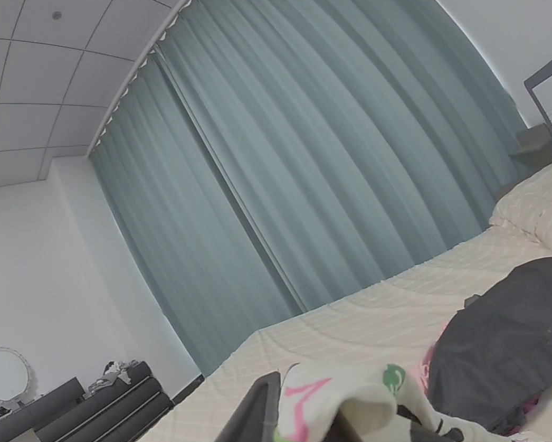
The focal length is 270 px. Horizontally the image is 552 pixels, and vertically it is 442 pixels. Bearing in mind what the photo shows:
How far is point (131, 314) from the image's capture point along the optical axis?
2.412m

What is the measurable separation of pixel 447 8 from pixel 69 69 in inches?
106.43

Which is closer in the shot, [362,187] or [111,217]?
[362,187]

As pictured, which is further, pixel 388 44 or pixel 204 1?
pixel 204 1

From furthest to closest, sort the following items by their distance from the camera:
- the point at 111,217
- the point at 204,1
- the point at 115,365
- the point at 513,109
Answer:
the point at 111,217
the point at 115,365
the point at 204,1
the point at 513,109

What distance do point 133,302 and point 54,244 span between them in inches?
44.38

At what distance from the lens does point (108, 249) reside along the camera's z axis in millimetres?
2562

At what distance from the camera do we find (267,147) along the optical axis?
5.762 ft

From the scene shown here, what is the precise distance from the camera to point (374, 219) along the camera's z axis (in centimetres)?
151.6

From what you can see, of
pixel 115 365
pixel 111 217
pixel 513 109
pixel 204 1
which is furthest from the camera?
pixel 111 217

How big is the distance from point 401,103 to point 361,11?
24.38 inches

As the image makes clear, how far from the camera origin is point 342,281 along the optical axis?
167.0 cm

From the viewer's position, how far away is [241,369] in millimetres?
1170

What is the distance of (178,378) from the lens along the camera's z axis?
2.395 metres

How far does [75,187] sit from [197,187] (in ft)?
5.459

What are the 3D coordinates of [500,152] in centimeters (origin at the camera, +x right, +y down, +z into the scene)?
(121.2, -38.3, 120.3)

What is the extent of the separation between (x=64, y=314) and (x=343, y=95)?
10.065 feet

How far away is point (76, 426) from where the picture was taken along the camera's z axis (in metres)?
1.538

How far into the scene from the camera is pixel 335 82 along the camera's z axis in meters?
1.480

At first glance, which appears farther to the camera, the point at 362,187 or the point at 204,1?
the point at 204,1

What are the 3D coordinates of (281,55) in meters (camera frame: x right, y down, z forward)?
(0.033, -1.054, 1.597)

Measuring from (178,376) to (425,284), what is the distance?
98.78 inches

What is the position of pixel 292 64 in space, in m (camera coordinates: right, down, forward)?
(0.098, -0.976, 1.579)
